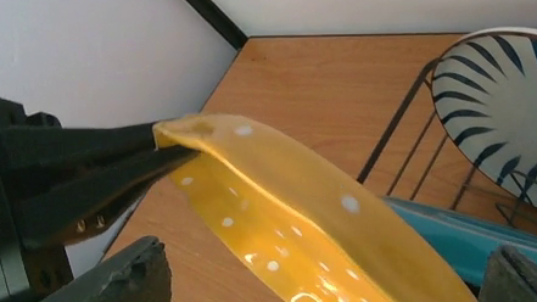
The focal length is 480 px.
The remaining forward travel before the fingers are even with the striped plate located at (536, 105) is 24.6 centimeters.
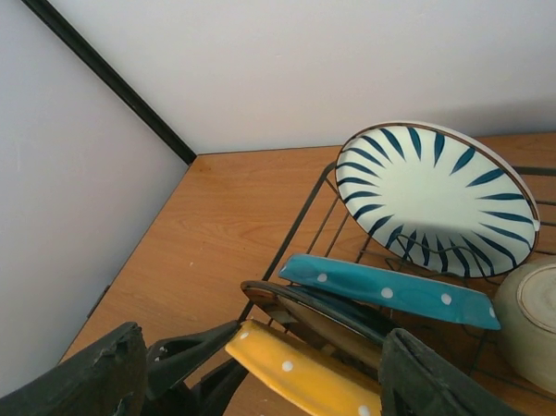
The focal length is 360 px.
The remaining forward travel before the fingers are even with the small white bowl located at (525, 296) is 15.7 centimeters.
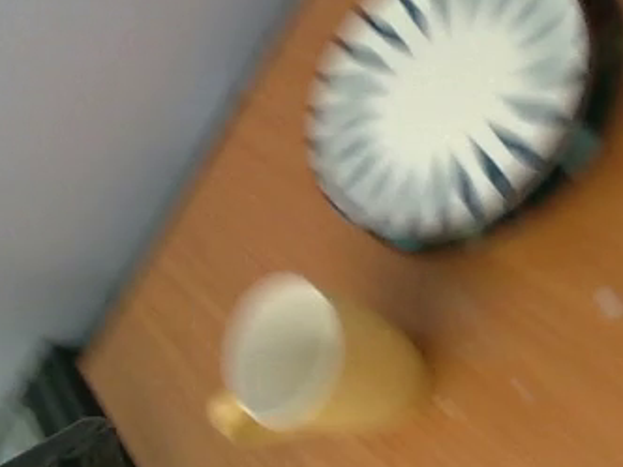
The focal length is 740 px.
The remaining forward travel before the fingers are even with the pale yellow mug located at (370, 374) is 25.3 centimeters.
